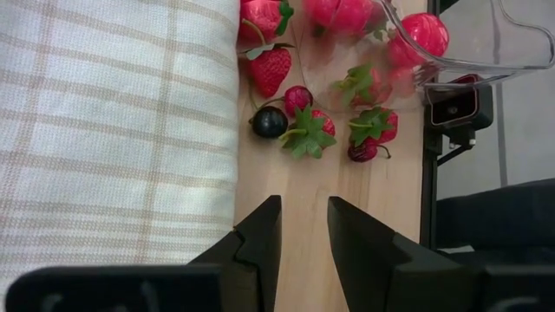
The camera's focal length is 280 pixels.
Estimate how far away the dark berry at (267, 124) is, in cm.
19.8
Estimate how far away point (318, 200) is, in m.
0.223
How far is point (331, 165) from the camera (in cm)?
23.4
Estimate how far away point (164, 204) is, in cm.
15.6
